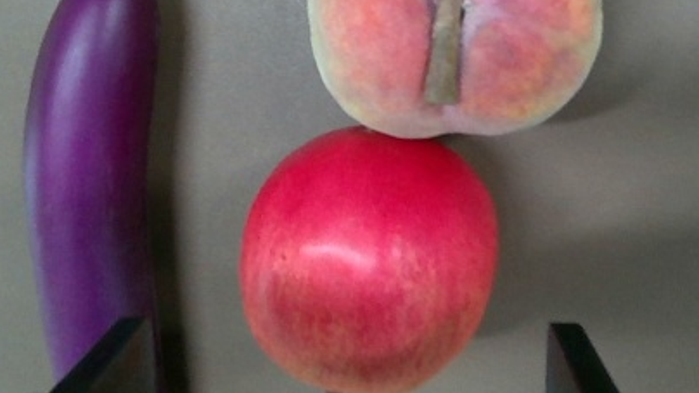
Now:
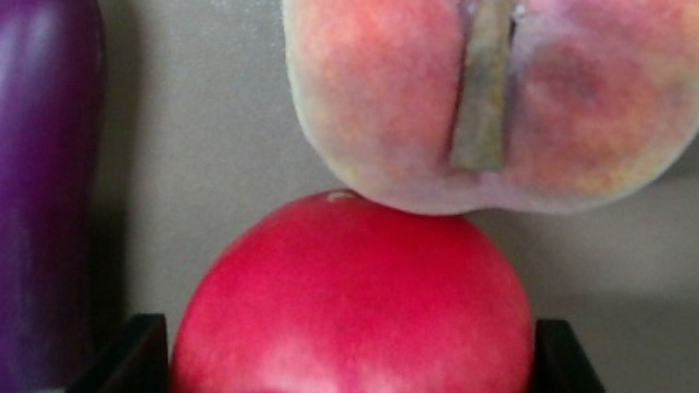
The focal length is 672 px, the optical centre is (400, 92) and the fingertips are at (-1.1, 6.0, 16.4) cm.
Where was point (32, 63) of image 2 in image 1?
[109, 35]
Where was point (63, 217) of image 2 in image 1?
[133, 152]
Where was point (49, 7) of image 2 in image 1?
out of view
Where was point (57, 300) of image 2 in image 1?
[131, 215]
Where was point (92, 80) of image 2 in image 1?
[152, 48]
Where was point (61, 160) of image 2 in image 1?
[132, 109]
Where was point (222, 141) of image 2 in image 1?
[250, 94]
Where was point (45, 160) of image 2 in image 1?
[121, 108]
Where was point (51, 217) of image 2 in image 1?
[125, 152]
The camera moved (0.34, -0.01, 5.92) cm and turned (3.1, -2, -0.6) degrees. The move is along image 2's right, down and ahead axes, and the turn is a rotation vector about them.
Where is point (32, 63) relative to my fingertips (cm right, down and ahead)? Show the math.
Same point in image 1: (109, 35)
Lens distortion: small
Corrected for the turn = (109, 35) rotated by (-3.1, 2, 0.6) degrees = (138, 69)
Shift in x = 138 - 32 = 106 px
Pixels from centre = 138 - 400 = -262 px
Depth = (focal length · move right - pixels from centre · move ahead) / shift = (672 · 0.34 - (-262) · 5.92) / 106 = (228.48 - (-1551.04)) / 106 = 1779.52 / 106 = 16.8 cm
Right of the camera = (x - centre x) · depth / focal length = (32 - 400) · 16.8 / 672 = -9.2 cm
Down from the camera = (y - centre y) · depth / focal length = (63 - 92) · 16.8 / 672 = -0.7 cm
From the fingertips = (right, down, depth) - fingertips = (-9.2, -0.7, 16.8) - (-1.1, 6.0, 16.4) = (-8.1, -6.7, 0.4) cm
Would closing now pinch that exact spot? no
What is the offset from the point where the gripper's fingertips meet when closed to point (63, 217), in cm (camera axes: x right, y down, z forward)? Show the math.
Same point in image 1: (133, 152)
Lens distortion: small
Corrected for the turn = (133, 152) rotated by (-3.1, 2, 0.6) degrees = (157, 185)
Shift in x = 157 - 63 = 94 px
Pixels from centre = 157 - 400 = -243 px
Depth = (focal length · move right - pixels from centre · move ahead) / shift = (672 · 0.34 - (-243) · 5.92) / 94 = (228.48 - (-1438.56)) / 94 = 1667.04 / 94 = 17.7 cm
Right of the camera = (x - centre x) · depth / focal length = (63 - 400) · 17.7 / 672 = -8.9 cm
Down from the camera = (y - centre y) · depth / focal length = (217 - 92) · 17.7 / 672 = 3.3 cm
From the fingertips = (right, down, depth) - fingertips = (-8.9, 3.3, 17.7) - (-1.1, 6.0, 16.4) = (-7.8, -2.7, 1.3) cm
Would closing now pinch that exact spot? no
